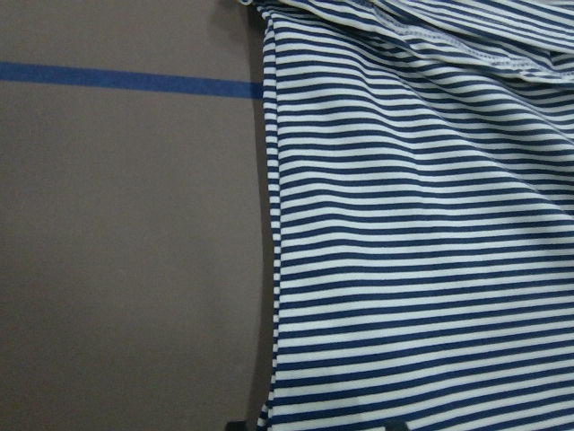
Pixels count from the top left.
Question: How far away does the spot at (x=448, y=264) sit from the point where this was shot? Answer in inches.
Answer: 8.6 in

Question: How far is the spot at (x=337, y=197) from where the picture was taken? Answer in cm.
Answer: 21.0 cm

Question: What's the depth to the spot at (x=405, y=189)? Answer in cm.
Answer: 21.9 cm

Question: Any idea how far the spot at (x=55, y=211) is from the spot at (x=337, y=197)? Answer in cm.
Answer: 13.2 cm

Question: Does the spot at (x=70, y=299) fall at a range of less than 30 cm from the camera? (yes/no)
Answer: Yes

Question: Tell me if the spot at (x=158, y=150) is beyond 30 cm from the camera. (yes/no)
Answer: No

